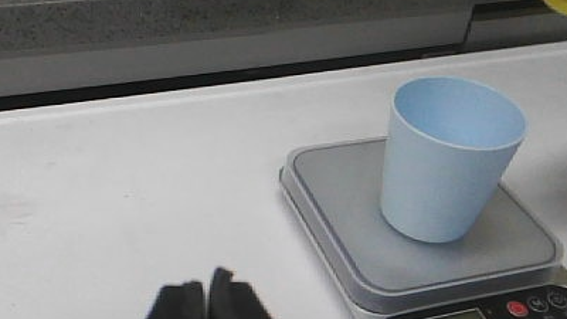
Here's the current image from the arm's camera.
Along the viewing direction, how far away is the cup, in centimeters? Roughly is fine. Reply in plain English.
Maybe 41 cm.
wondering how long the cup is
(in centimeters) Roughly is fine. Reply in plain English.
Estimated 10 cm.
Could you estimate how far the scale platform is from the camera, in centimeters? Roughly is fine. Reply in plain English.
Around 42 cm.
